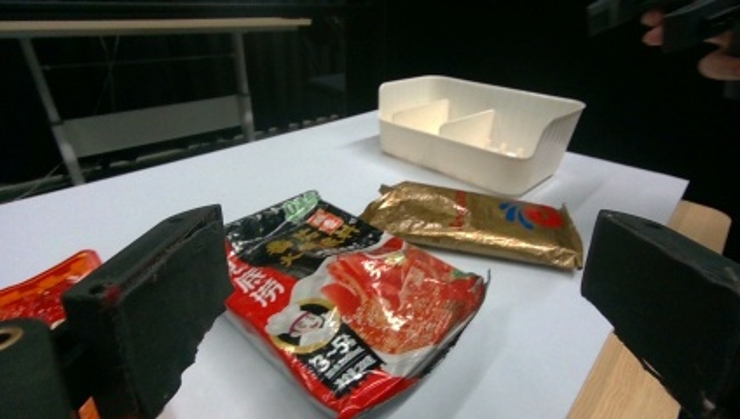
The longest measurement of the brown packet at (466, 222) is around 186 millimetres.
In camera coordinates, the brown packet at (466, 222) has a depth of 336 millimetres.
